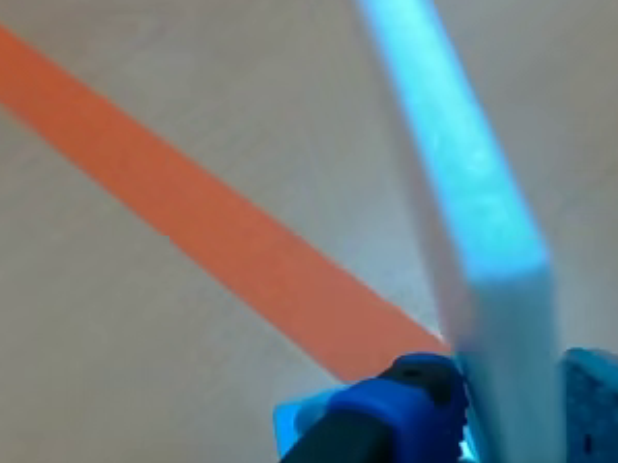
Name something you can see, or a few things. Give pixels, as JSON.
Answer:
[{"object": "card", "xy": [466, 234]}]

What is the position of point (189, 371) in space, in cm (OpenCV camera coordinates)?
(-2.4, 2.8, 16.5)

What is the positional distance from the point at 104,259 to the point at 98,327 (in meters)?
0.019

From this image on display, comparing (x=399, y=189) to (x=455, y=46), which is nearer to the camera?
(x=399, y=189)

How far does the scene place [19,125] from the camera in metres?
0.231

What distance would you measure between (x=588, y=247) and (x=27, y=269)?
12.4 centimetres

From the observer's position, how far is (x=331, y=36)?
0.226m

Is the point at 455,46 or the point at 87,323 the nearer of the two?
the point at 87,323

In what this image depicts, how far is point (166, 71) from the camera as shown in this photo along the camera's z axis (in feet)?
0.760

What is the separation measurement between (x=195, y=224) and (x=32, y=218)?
0.137 feet

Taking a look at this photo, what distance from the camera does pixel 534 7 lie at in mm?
215

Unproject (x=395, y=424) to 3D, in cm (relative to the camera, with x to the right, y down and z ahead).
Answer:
(1.0, 2.3, 9.4)

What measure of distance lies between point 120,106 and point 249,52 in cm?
3.6

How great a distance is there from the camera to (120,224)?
19.8cm

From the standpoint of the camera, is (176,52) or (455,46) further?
(176,52)

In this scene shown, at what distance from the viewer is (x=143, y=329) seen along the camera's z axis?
6.90 inches

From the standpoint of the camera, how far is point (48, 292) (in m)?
0.189

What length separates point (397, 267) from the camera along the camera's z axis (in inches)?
6.69
